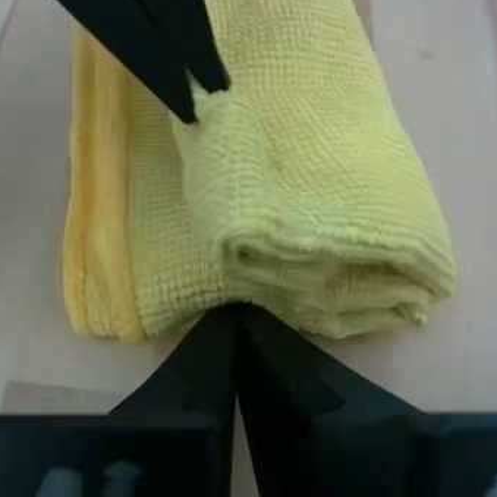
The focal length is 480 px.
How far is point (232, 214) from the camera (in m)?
0.087
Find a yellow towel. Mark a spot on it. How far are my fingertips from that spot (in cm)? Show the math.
Where the fingertips would meet: pixel (229, 321), depth ~ 11.0 cm
Yellow towel: pixel (264, 205), depth ~ 8.7 cm
Ahead = object depth - fingertip depth = 8.7 - 11.0 = -2.3 cm
Right of the fingertips ~ 0.4 cm
Down from the fingertips ~ -2.5 cm
Distance = sqrt(ahead**2 + right**2 + down**2) = sqrt((-2.3)**2 + 0.4**2 + (-2.5)**2) = 3.4 cm
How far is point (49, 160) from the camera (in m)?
0.149
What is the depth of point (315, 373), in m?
0.069
